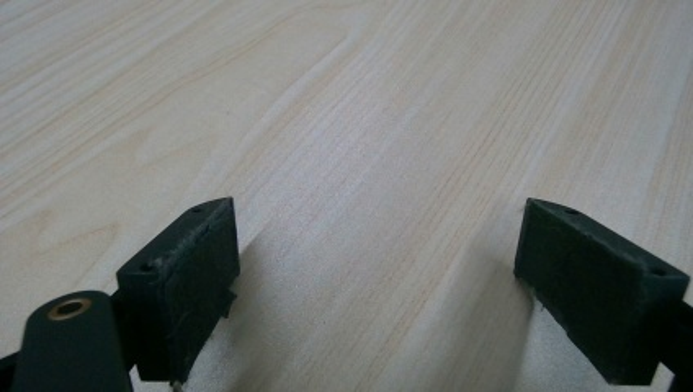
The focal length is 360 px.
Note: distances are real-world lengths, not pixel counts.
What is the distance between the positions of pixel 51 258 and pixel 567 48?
205mm

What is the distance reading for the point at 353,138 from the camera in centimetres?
12.7

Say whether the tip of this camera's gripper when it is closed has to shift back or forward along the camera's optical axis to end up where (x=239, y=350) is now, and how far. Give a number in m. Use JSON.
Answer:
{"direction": "back", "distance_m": 0.019}

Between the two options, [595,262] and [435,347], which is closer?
[595,262]

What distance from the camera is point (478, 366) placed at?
0.093m

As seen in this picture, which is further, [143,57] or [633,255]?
[143,57]

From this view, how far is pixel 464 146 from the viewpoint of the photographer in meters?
0.125

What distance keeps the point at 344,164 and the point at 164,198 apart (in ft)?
0.197

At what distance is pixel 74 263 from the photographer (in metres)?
0.105

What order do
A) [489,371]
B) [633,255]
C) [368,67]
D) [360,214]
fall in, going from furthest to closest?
[368,67], [360,214], [489,371], [633,255]

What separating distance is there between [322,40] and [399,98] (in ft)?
0.148

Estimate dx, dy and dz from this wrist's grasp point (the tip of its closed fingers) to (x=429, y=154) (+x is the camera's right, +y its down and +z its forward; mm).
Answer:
(19, -22, 10)

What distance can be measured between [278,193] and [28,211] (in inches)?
3.14

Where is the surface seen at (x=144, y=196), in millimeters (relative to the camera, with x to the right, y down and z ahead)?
(-66, 0, 115)

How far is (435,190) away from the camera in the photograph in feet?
0.383

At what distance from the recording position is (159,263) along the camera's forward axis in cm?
6.2

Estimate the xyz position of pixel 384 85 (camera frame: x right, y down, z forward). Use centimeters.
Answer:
(1.5, -4.3, 13.9)

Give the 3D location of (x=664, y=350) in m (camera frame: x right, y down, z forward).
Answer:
(0.055, 0.027, 0.062)

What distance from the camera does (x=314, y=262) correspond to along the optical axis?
0.346 ft

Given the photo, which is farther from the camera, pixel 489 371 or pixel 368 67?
pixel 368 67

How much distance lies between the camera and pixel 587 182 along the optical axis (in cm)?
11.9

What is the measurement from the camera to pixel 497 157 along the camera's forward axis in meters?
0.123

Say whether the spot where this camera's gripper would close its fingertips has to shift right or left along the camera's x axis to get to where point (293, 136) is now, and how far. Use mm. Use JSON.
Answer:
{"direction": "left", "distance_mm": 29}

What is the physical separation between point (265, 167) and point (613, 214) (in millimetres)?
115

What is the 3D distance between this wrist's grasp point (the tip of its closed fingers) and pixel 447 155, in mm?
35

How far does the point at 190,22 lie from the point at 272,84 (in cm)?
5.5

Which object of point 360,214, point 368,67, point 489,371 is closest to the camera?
point 489,371
